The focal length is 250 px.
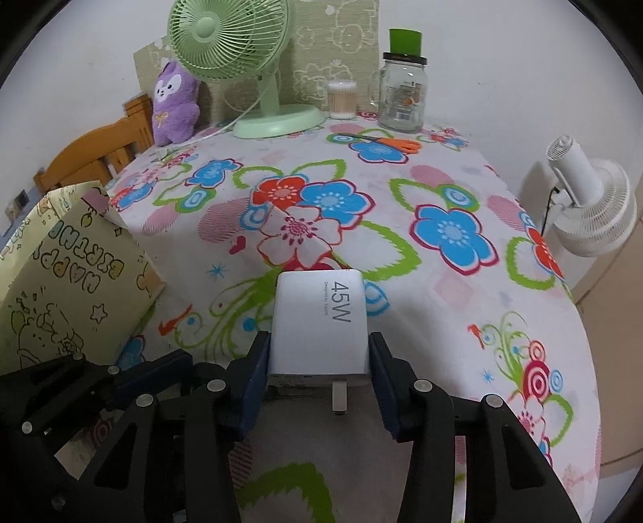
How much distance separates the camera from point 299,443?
0.10m

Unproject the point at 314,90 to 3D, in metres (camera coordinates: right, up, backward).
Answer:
(-0.010, 0.392, -0.418)

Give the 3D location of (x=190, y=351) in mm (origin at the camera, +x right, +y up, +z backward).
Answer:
(-79, -46, -132)

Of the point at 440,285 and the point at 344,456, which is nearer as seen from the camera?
the point at 344,456

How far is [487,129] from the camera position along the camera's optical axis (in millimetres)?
403

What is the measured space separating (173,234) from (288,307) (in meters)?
0.16

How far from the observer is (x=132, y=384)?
0.08 meters

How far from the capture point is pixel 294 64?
0.37 m

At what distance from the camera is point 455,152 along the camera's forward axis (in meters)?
0.30

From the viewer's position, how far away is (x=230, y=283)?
16.3 centimetres

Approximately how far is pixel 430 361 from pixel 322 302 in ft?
0.23

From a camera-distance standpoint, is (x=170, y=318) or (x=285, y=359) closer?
(x=285, y=359)

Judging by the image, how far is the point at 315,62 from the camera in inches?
14.45

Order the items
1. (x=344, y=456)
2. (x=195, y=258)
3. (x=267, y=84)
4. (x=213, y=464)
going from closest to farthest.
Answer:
(x=213, y=464), (x=344, y=456), (x=195, y=258), (x=267, y=84)

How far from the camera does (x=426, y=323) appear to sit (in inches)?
5.34

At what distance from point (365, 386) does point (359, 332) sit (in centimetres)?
3.3

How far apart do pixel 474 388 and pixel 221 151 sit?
0.41m
